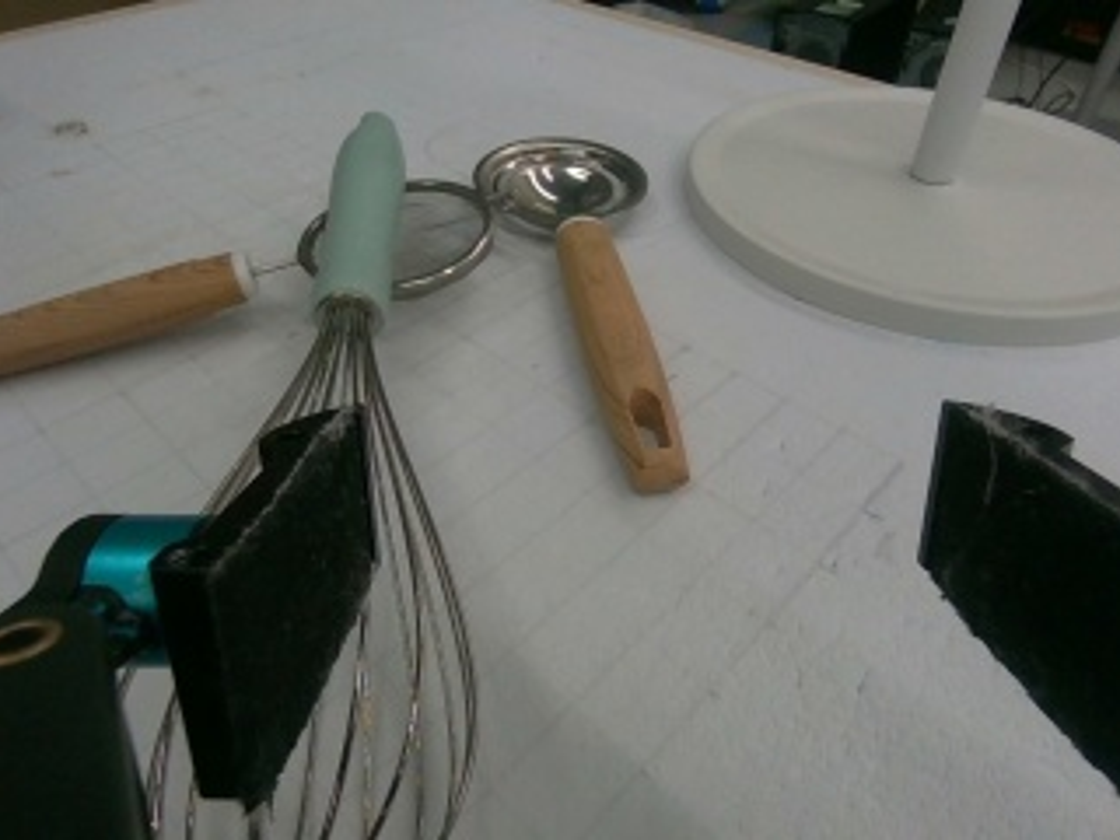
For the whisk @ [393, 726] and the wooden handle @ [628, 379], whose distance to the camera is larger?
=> The wooden handle
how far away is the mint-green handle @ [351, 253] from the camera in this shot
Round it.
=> ~22 cm
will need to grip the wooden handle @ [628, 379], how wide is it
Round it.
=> ~2 cm
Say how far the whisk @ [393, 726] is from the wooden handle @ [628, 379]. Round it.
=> ~11 cm
